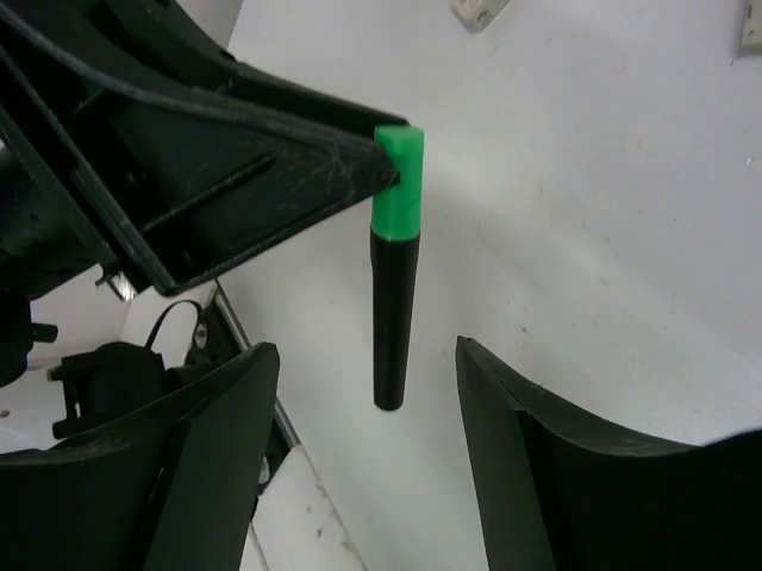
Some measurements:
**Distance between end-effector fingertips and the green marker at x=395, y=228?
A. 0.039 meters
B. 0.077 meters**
A

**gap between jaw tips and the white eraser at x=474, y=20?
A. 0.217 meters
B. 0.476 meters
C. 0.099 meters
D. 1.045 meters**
A

